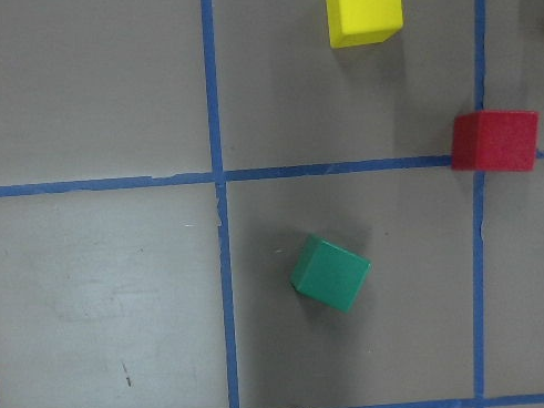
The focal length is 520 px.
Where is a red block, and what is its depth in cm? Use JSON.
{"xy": [495, 140], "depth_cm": 42.5}
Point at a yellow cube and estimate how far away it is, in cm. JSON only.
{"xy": [365, 4], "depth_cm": 41.0}
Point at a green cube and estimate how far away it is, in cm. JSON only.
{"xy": [330, 275], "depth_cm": 44.3}
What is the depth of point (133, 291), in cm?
49.5
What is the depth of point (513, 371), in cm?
50.8
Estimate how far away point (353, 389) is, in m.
0.512
